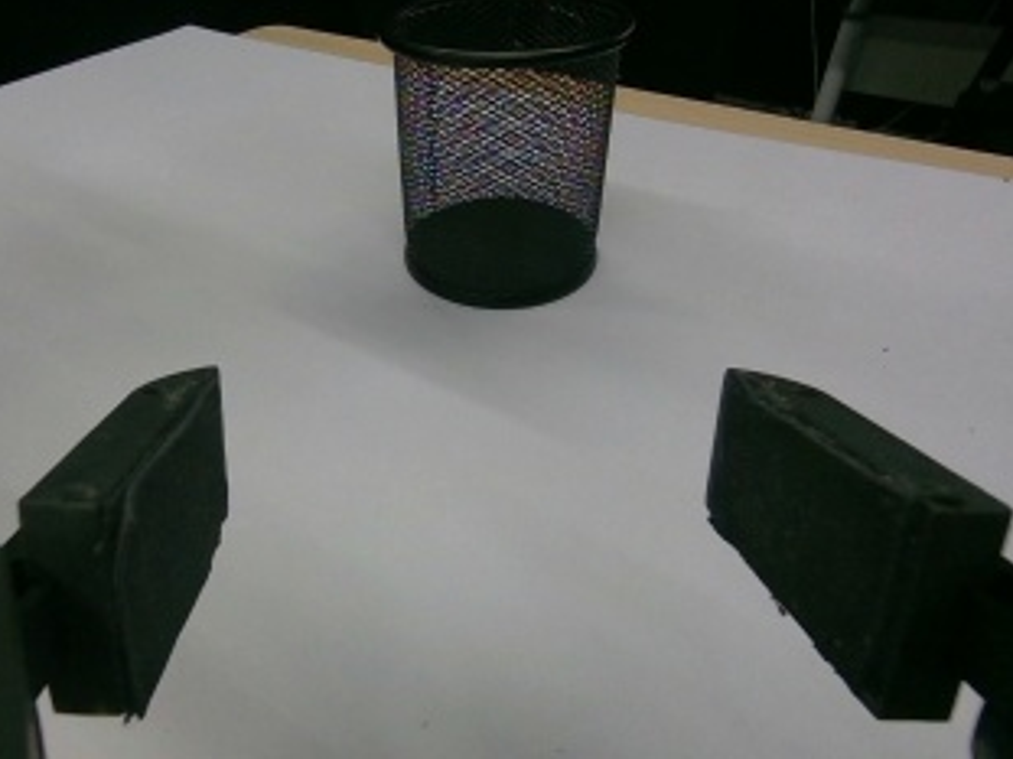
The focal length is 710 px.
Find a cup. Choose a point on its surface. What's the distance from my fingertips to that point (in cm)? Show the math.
Where the fingertips would meet: pixel (461, 407), depth ≈ 11.2 cm
Cup: pixel (526, 255), depth ≈ 27.1 cm
Ahead = object depth - fingertip depth = 27.1 - 11.2 = 15.9 cm
Right of the fingertips ≈ 3.7 cm
Down from the fingertips ≈ -4.9 cm
Straight-line distance = √(ahead² + right² + down²) = √(15.9² + 3.7² + (-4.9)²) = 17.0 cm
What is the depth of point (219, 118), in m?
0.46
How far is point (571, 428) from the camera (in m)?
0.23
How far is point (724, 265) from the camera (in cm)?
30.1
